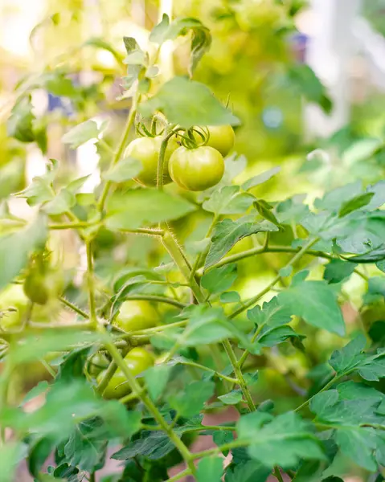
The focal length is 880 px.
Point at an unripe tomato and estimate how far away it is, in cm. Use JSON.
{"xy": [196, 167], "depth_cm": 90.3}
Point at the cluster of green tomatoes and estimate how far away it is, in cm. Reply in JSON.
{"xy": [185, 157], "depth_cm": 91.4}
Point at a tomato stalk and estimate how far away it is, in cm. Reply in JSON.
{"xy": [120, 148], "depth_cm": 78.7}
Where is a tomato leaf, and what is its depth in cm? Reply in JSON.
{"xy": [187, 104], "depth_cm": 73.0}
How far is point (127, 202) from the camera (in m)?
0.733
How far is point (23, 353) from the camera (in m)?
0.676
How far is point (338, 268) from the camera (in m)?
0.933
